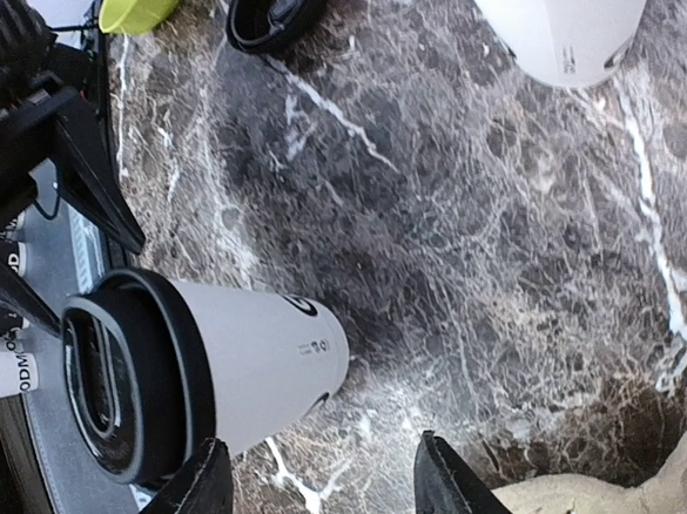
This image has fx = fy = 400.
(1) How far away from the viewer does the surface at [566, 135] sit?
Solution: 15.5 centimeters from the camera.
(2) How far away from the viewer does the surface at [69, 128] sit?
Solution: 14.8 centimeters from the camera.
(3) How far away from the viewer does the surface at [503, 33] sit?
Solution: 13.2 centimeters from the camera.
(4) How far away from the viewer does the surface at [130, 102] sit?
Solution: 35.3 centimeters from the camera.
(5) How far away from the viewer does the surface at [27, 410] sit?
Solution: 52.6 centimeters from the camera.
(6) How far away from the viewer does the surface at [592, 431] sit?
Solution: 14.1 centimeters from the camera.
